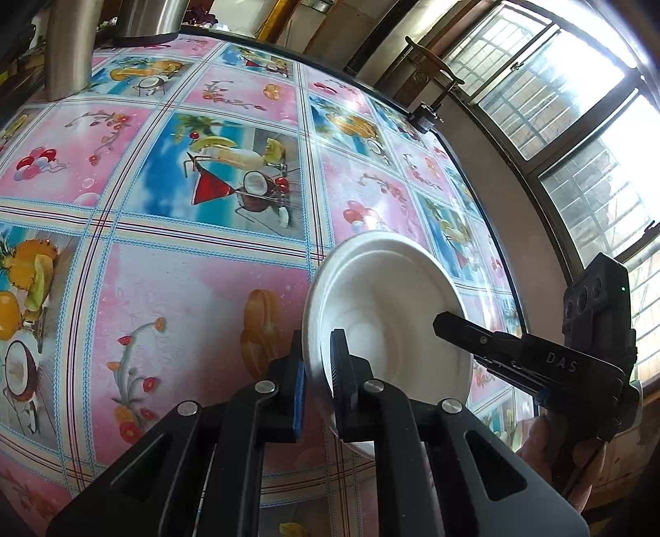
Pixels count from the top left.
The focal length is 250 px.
| the point at column 258, row 209 distance from viewpoint | 6.6 inches |
| the point at column 121, row 153 depth | 5.2 inches |
| the point at column 241, row 324 vs the point at column 289, row 151 nearer | The point at column 241, row 324 |
| range the point at column 153, row 410 to the point at column 289, row 151 | 8.7 inches |
